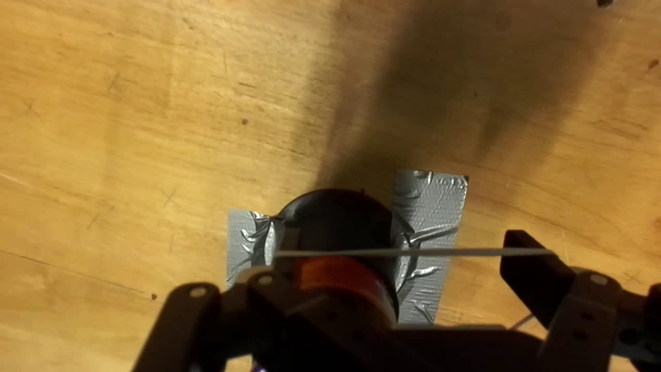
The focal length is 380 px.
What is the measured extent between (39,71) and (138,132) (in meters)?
0.075

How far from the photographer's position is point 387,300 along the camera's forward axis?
0.207 metres

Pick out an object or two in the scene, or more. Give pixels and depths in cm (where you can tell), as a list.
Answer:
- bottle [340, 277]: 19.5 cm
- pale rubber band [465, 252]

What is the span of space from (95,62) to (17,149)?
0.096 metres

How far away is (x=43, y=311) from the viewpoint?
0.328 m

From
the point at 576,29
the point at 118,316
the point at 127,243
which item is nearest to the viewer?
the point at 576,29

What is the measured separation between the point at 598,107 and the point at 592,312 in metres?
0.188

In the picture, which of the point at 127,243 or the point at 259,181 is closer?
the point at 259,181

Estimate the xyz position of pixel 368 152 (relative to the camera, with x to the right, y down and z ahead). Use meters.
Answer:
(0.024, -0.024, 0.253)

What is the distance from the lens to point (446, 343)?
3.55 inches

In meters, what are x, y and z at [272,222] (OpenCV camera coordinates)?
(-0.043, 0.025, 0.274)

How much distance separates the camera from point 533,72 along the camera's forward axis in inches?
8.99

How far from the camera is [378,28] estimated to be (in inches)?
8.96

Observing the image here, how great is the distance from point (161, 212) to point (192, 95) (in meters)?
0.093

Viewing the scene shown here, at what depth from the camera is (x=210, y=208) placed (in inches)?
10.97

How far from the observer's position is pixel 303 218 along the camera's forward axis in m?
0.261

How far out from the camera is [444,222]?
26.5cm

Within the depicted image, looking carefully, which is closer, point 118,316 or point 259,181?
point 259,181
